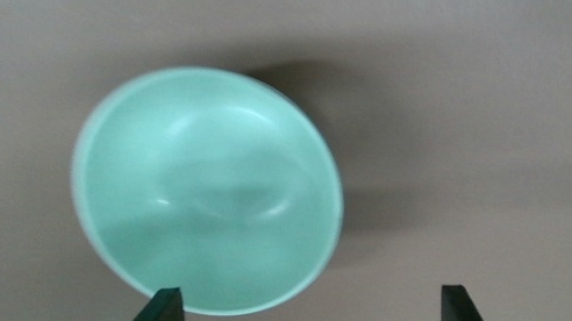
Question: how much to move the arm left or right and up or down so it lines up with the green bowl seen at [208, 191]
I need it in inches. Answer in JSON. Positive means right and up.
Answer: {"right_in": -2.7, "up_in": 0.5}

